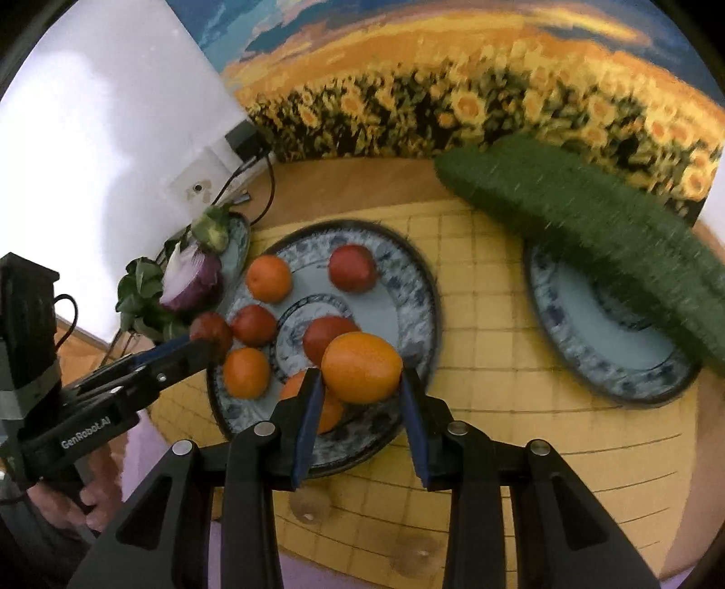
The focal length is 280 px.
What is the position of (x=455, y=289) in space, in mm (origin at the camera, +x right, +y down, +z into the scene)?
(56, -9, 162)

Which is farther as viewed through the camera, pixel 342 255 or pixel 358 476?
pixel 342 255

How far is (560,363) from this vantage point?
4.65 inches

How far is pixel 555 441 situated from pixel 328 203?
26.3cm

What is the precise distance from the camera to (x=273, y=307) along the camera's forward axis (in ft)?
0.676

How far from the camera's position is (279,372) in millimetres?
178

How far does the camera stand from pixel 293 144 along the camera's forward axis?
0.303 metres

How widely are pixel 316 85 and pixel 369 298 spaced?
21.5 cm

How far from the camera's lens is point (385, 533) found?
0.111 m

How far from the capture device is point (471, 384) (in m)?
0.134

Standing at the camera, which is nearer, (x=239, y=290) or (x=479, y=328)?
(x=479, y=328)

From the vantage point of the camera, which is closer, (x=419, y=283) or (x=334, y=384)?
(x=334, y=384)

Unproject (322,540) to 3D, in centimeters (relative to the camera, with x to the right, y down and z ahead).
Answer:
(-2.4, 13.9, 11.9)

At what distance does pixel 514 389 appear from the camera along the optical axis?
0.404 ft

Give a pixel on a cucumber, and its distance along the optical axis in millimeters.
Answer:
(589, 227), 94 millimeters

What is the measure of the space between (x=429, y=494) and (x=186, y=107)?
457 millimetres

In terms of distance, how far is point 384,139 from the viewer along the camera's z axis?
239mm

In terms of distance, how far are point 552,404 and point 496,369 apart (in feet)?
0.122
